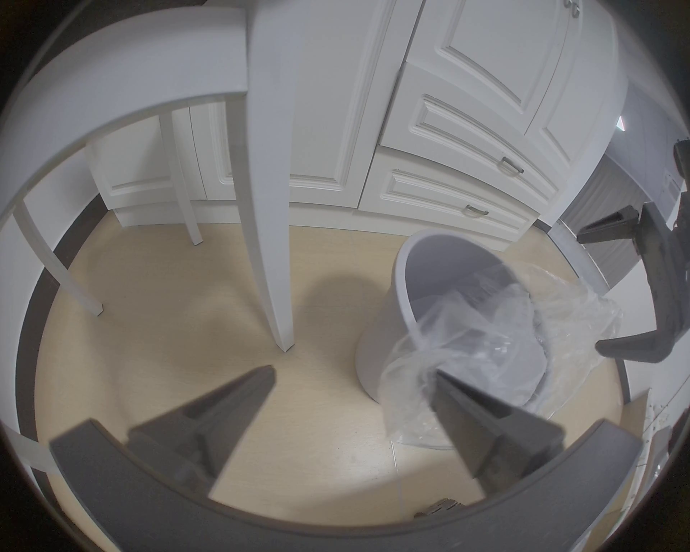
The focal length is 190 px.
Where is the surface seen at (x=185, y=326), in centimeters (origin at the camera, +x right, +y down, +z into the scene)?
(-31.3, 9.7, 29.1)

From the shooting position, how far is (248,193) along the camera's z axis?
0.09 meters

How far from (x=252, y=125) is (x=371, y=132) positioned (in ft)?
1.22

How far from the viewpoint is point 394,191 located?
458mm

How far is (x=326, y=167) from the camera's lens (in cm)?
38.8

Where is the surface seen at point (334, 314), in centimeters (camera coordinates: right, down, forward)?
(-2.3, 7.8, 38.6)

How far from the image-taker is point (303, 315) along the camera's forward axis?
36.8 centimetres

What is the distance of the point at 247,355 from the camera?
29.6 cm

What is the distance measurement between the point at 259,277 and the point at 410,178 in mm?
443

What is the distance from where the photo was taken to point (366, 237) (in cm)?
56.3

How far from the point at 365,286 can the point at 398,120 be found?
376 mm

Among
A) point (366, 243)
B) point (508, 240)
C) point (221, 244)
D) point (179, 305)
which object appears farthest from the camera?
point (508, 240)

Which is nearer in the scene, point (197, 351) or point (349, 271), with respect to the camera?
point (197, 351)

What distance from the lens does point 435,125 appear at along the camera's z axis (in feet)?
1.01

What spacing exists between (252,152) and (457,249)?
0.878ft

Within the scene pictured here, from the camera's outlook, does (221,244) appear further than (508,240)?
No

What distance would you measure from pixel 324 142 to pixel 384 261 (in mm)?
336

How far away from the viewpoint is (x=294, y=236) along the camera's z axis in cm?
50.3

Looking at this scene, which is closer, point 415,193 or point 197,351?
point 197,351

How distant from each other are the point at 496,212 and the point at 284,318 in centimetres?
74.7

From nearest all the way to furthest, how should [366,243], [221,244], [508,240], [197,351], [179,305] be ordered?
1. [197,351]
2. [179,305]
3. [221,244]
4. [366,243]
5. [508,240]

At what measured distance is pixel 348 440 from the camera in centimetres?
24.4

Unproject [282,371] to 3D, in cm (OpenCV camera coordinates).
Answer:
(-10.9, 16.5, 29.5)
